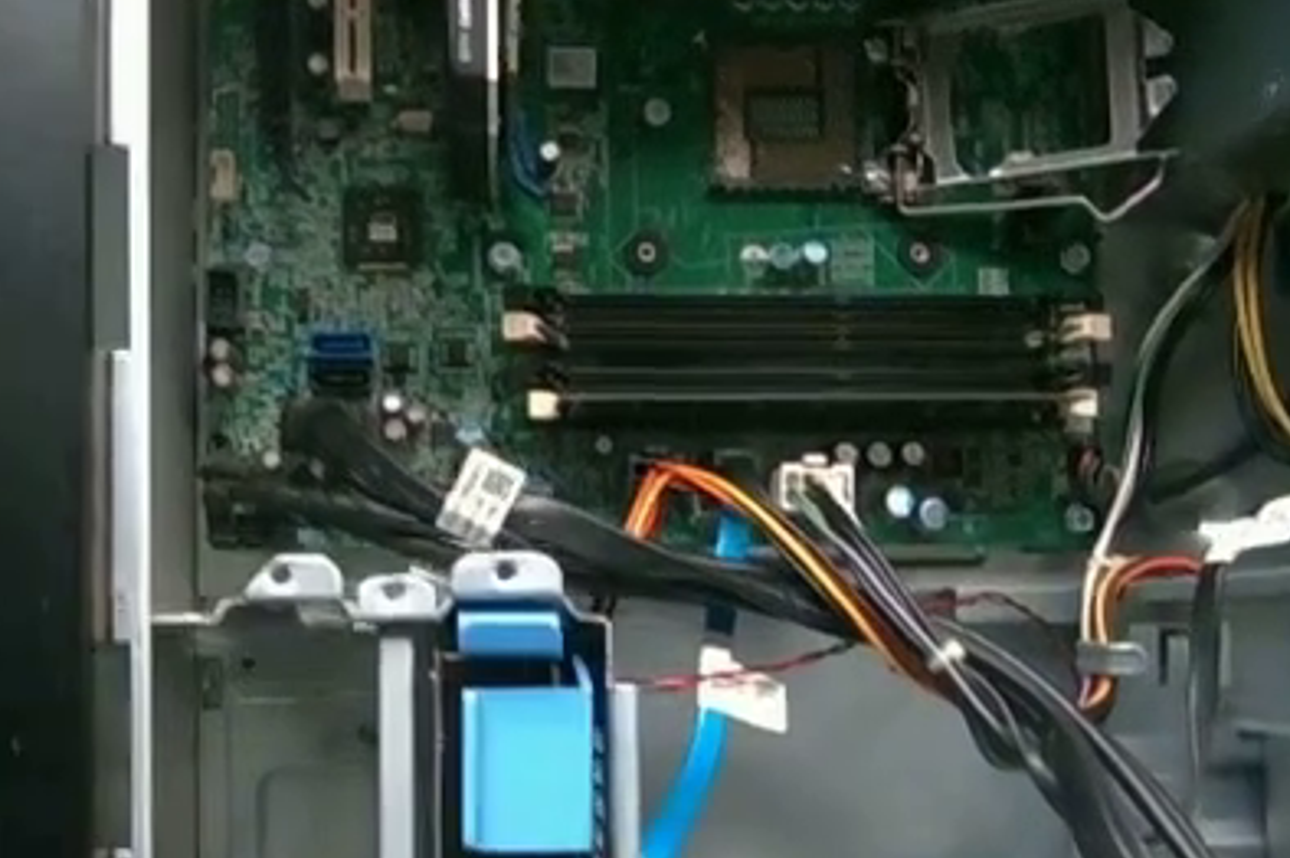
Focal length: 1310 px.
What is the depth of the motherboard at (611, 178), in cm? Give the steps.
Physical size ≈ 24.5 cm
Endpoints: (205, 174), (1142, 184)
Size in the image = √((1142 - 205)² + (184 - 174)²) = 937 px
Distance = focal length · physical size / size in the image = 1310 · 24.5 / 937 = 34.3 cm
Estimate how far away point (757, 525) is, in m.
0.31
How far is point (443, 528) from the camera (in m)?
0.29
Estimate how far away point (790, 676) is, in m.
0.37
